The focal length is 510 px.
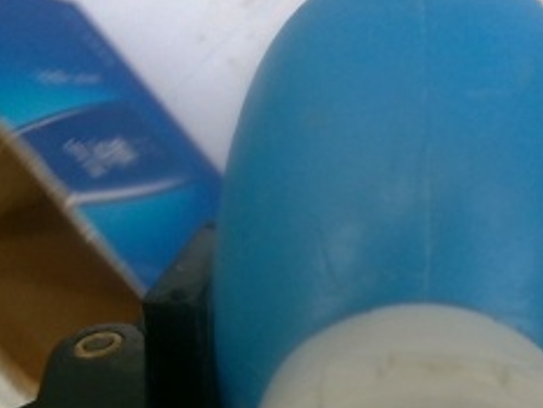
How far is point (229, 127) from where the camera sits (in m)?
0.378

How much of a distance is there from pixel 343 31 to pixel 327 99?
1.2 centimetres

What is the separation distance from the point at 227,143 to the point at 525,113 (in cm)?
32.3

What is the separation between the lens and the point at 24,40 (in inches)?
11.69

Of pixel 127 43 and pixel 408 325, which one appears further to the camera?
pixel 127 43

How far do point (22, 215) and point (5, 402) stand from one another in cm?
23.8

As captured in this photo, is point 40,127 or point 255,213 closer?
point 255,213

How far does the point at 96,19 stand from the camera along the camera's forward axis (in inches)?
15.12

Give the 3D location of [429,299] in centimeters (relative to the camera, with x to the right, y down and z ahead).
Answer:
(2.0, 1.2, 6.2)

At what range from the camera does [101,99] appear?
0.318 meters

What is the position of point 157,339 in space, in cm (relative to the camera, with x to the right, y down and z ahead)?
(-1.7, 2.1, 7.9)

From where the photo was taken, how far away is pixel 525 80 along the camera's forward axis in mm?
69

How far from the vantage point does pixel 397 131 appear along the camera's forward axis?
0.067 m

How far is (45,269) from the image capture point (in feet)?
1.081

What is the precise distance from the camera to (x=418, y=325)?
0.058m

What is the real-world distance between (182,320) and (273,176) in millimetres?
26

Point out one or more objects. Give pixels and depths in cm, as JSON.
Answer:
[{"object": "bottle", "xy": [420, 183], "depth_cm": 6.5}]

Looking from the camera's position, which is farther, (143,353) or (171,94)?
(171,94)
